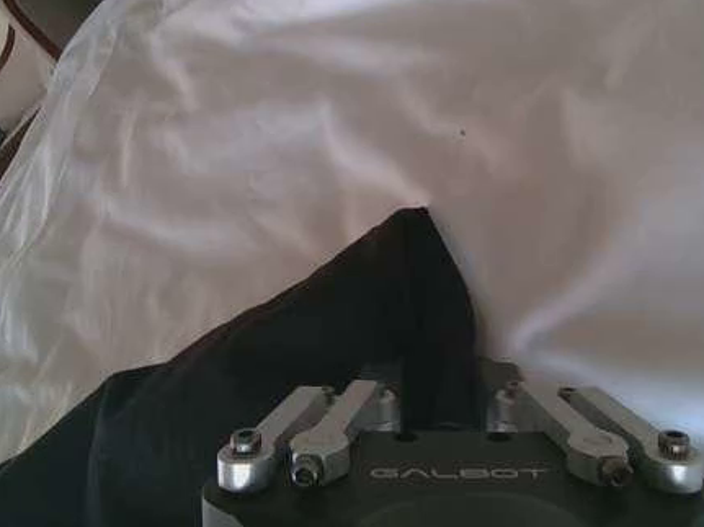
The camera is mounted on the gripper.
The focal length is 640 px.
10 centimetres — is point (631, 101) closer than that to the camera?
No.

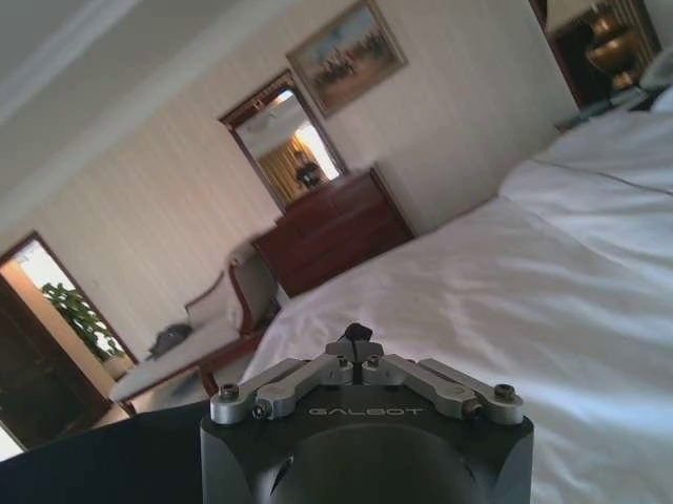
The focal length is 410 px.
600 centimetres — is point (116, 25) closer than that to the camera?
Yes.

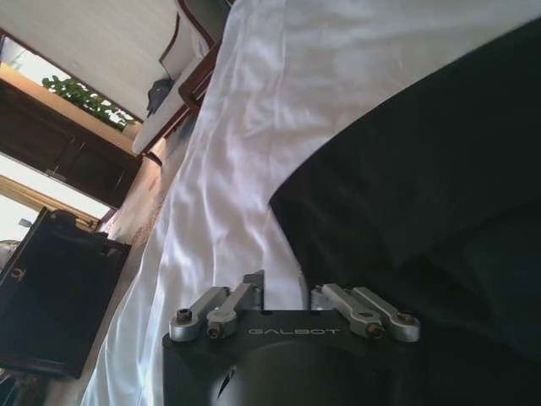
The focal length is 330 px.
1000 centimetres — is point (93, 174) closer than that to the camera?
Yes.

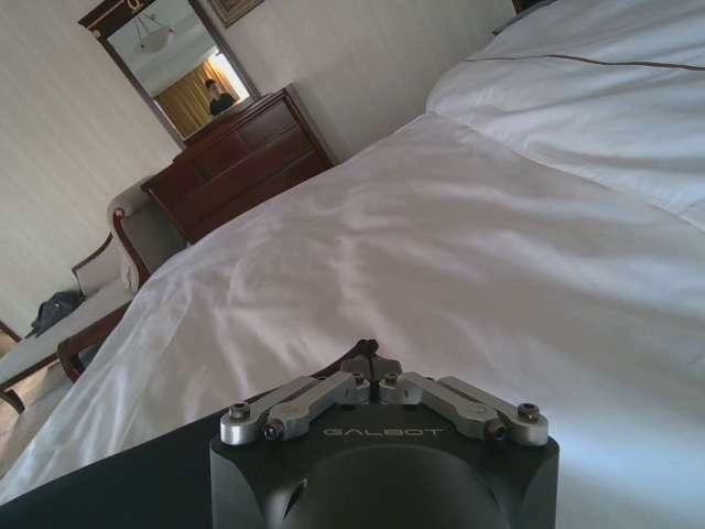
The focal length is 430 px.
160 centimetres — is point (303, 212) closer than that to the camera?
Yes.

